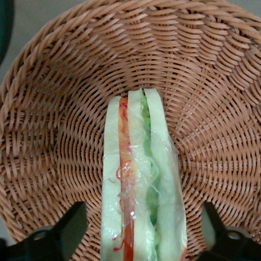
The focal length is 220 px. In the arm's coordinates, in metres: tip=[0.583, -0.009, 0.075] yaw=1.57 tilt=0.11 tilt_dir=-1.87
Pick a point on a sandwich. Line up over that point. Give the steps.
Sandwich: at (141, 185)
Where the gripper would land: (145, 207)
Gap right in the picture ≈ 0.001 m
Gap up in the picture ≈ 0.025 m
Picture right, in the arm's axes = (cos(yaw), sin(yaw)) = (cos(1.57), sin(1.57)) = (0.001, 1.000)
Picture up, in the arm's axes = (-sin(yaw), cos(yaw)) = (-1.000, 0.001)
Move = gap right × picture right + gap up × picture up = 0.001 × (0.001, 1.000) + 0.025 × (-1.000, 0.001) = (-0.025, 0.001) m
New position = tip + move = (0.583, -0.009) + (-0.025, 0.001) = (0.558, -0.008) m
Length of the move = √((-0.025)² + 0.001²) = 0.025 m
Lined up to begin with (within 0.02 m)? 0.025 ≥ 0.02, so no
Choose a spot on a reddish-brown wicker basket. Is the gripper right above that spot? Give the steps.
Reddish-brown wicker basket: at (245, 112)
Where the gripper would land: (145, 207)
Gap right in the picture ≈ 0.085 m
Gap up in the picture ≈ 0.069 m
Picture right, in the arm's axes = (cos(yaw), sin(yaw)) = (cos(1.57), sin(1.57)) = (0.001, 1.000)
Picture up, in the arm's axes = (-sin(yaw), cos(yaw)) = (-1.000, 0.001)
Move = gap right × picture right + gap up × picture up = 0.085 × (0.001, 1.000) + 0.069 × (-1.000, 0.001) = (-0.069, 0.085) m
New position = tip + move = (0.583, -0.009) + (-0.069, 0.085) = (0.514, 0.076) m
Length of the move = √((-0.069)² + 0.085²) = 0.109 m
Lined up (within 0.02 m)? 0.109 ≥ 0.02, so no
